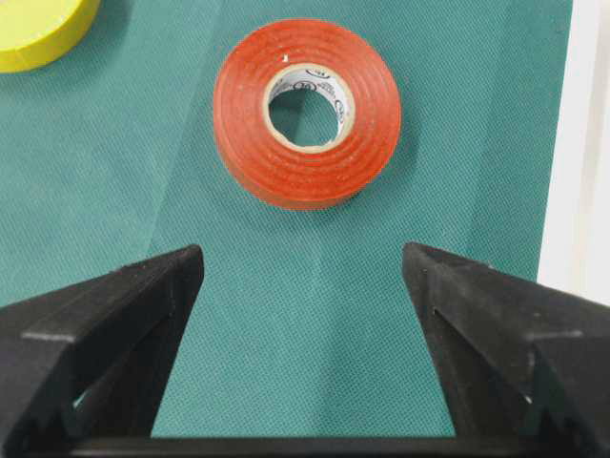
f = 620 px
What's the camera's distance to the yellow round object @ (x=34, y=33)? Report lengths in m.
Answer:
0.230 m
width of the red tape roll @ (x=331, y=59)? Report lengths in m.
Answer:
0.073 m
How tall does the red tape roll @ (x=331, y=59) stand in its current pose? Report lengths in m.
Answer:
0.020 m
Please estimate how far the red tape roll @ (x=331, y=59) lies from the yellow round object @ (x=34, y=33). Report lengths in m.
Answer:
0.112 m
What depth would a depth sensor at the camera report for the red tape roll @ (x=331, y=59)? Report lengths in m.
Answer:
0.244 m
